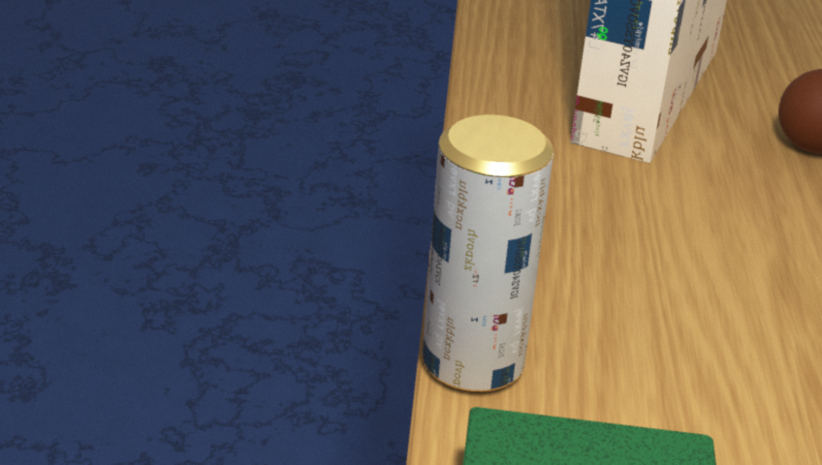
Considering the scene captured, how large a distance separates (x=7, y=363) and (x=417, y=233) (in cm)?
63.0

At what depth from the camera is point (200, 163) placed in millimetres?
2072

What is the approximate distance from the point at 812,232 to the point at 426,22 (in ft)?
6.102

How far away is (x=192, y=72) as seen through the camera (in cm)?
234.1

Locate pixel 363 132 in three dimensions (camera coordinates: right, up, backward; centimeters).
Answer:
(-8.1, 17.2, -218.8)

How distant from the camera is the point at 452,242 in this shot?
0.594 metres

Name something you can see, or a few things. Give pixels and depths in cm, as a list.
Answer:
- can [485, 250]: 58.8 cm

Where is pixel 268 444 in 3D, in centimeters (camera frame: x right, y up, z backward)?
(-17.2, -25.5, -153.4)

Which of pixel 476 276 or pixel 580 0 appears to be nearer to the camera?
pixel 476 276

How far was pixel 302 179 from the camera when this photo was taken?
2.047 metres

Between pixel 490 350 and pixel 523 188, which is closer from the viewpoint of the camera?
pixel 523 188

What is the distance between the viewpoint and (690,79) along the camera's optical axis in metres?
0.910

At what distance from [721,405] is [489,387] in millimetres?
119

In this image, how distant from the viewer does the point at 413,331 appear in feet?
5.684

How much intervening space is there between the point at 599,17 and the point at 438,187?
0.266m

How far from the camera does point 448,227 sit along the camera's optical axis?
1.943 feet

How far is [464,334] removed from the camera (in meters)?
0.617

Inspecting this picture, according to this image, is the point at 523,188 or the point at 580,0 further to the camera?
the point at 580,0
